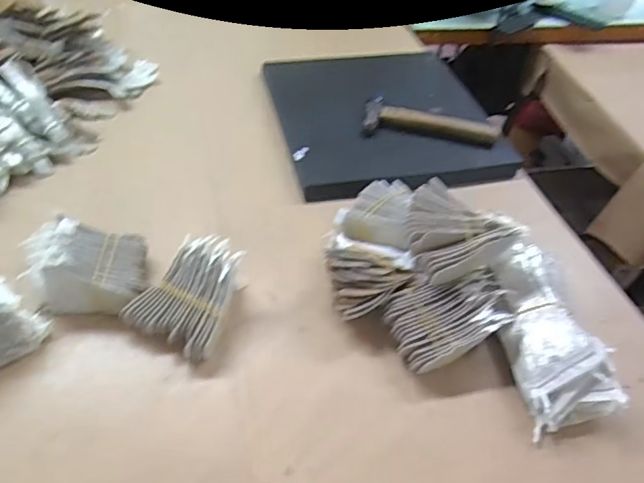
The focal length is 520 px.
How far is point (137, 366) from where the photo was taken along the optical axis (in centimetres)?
46.7

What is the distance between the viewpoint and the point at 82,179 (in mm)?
619

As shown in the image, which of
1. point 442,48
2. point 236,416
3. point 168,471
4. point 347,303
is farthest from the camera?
point 442,48

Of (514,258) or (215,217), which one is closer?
(514,258)

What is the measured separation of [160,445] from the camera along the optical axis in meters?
0.423

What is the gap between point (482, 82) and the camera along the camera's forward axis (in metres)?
1.215

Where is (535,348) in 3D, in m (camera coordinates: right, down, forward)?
(0.195, 0.098, 0.482)

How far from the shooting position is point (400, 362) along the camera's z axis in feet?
1.643

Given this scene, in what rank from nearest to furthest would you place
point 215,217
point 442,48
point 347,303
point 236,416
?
point 236,416 < point 347,303 < point 215,217 < point 442,48

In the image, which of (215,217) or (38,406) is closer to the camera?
(38,406)

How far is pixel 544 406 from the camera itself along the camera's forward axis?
0.461 m

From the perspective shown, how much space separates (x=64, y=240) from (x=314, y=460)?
1.016ft

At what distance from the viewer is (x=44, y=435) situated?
1.362 ft

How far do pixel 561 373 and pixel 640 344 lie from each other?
143 millimetres

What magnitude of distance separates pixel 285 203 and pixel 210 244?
0.497 ft

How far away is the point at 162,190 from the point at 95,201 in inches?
3.05

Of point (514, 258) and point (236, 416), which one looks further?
point (514, 258)

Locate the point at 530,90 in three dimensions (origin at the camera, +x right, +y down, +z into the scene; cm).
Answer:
(43.3, -31.5, 109.4)

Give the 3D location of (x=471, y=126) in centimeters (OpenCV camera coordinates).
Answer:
(20.0, -15.4, 70.2)

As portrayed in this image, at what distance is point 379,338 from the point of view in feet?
1.691

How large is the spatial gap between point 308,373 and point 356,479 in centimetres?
10.5

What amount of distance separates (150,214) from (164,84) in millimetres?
280

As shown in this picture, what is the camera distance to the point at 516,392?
0.494 meters
